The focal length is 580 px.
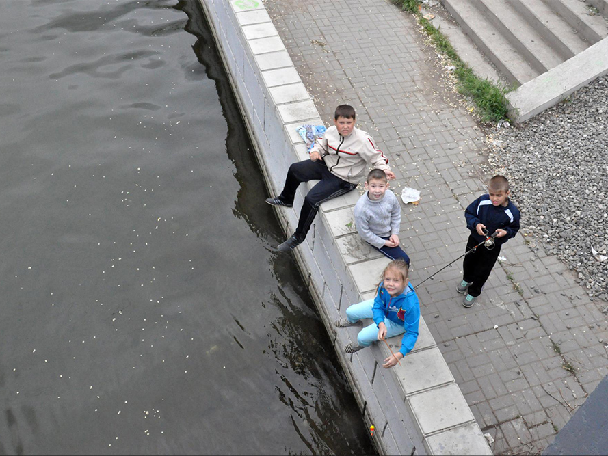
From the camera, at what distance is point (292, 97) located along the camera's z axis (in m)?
7.25

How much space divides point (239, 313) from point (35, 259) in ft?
8.80

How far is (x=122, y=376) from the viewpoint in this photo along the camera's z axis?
6.31 metres

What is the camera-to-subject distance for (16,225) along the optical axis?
7679 millimetres

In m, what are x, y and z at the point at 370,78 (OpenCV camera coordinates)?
(1.07, -2.42, 9.40)

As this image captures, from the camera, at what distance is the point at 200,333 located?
6761mm

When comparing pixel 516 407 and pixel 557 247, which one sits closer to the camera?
pixel 516 407

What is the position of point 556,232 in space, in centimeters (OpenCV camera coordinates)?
(319, 6, 735)

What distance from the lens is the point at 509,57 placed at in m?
9.58

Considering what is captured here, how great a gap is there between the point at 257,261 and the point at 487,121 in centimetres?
416

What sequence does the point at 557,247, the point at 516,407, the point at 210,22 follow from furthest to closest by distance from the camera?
the point at 210,22 → the point at 557,247 → the point at 516,407

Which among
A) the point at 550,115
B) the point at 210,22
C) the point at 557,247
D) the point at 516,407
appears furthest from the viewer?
the point at 210,22

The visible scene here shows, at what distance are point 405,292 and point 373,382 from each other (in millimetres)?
1165

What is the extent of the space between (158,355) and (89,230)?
216 cm

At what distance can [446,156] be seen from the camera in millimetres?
8330

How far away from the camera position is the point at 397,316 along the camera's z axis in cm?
508

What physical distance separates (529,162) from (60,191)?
6.58m

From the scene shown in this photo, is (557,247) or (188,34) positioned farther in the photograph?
(188,34)

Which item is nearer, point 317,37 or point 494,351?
point 494,351

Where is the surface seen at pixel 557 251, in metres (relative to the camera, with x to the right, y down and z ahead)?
(3.14, 0.30, 7.21)

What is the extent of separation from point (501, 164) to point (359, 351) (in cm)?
386

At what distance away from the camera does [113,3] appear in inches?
457

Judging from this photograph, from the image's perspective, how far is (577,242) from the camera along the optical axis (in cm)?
720
